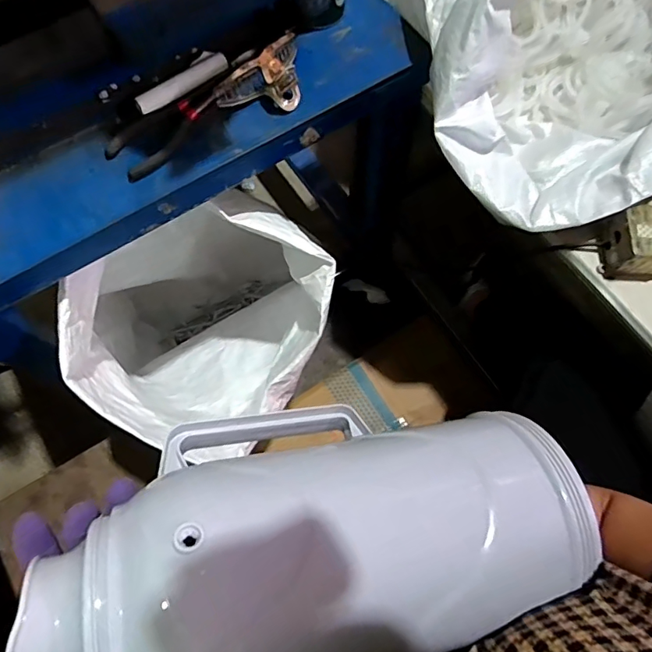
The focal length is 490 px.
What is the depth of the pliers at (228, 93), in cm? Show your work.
Edges: (106, 146), (295, 61)
True size across the line of sight ≈ 23.0 cm
Size in the image = √((295 - 106)² + (146 - 61)²) = 207 px
Depth = focal length · true size / size in the image = 490 · 23.0 / 207 = 54.4 cm
